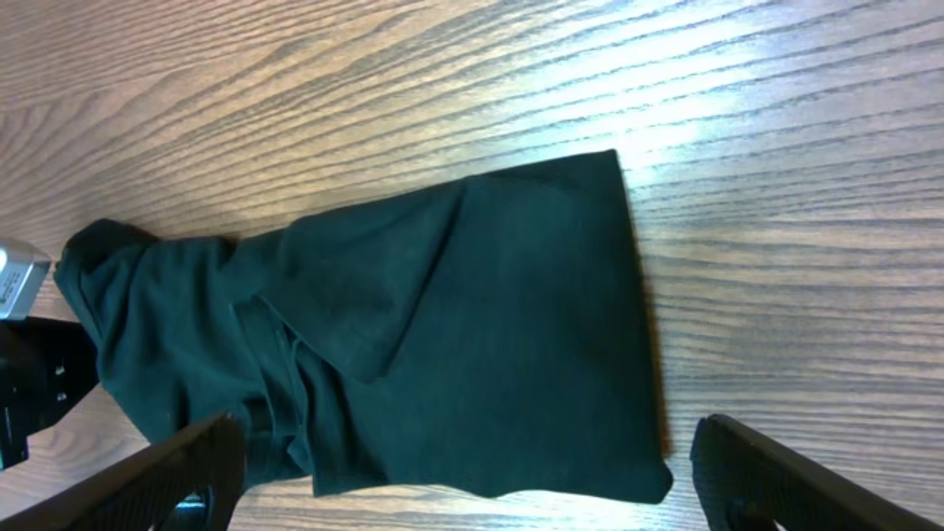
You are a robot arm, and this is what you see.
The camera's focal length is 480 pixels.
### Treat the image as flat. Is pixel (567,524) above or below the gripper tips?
below

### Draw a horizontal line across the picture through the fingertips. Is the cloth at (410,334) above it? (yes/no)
yes

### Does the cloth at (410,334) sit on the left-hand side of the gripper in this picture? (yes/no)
yes

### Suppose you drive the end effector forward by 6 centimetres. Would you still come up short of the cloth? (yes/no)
yes

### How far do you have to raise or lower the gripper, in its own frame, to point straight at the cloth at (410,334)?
6.4 centimetres down

